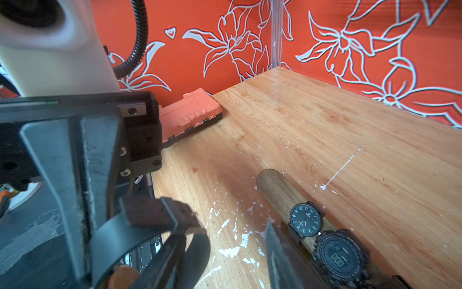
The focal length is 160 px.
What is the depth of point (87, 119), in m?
0.088
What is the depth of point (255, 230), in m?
0.287
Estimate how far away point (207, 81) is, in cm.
70.3
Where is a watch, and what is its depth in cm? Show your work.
Pixel: (340, 256)
Edges: (323, 275), (360, 243)
Size in the image = sqrt((360 - 323)^2 + (275 - 243)^2) = 49 px
Real size ≈ 5.7 cm
Depth = focal length * real size / size in the image = 160 * 5.7 / 49 = 18.6 cm
